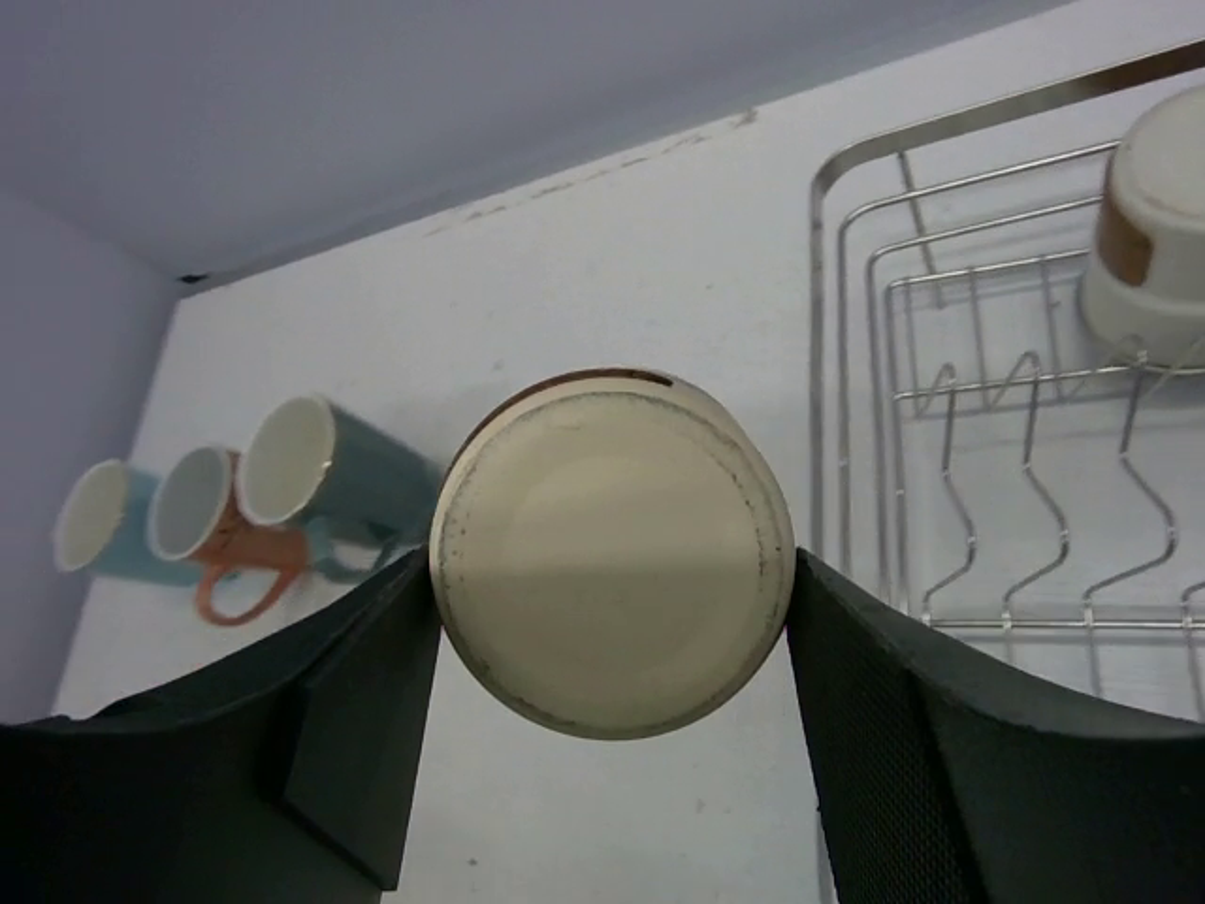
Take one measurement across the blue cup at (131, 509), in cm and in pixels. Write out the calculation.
Physical size ≈ 7.8 cm
Endpoints: (123, 577), (137, 469)
Size in pixels = √((137 − 123)² + (577 − 469)²) = 109 px
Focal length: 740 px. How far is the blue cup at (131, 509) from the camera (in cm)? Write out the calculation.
Distance = focal length × physical size / size in pixels = 740 × 7.8 / 109 = 53.0 cm
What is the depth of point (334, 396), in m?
0.614
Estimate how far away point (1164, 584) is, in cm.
29.8
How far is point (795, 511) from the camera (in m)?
0.387
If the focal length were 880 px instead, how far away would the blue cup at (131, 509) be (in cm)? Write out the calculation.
Distance = focal length × physical size / size in pixels = 880 × 7.8 / 109 = 63.0 cm
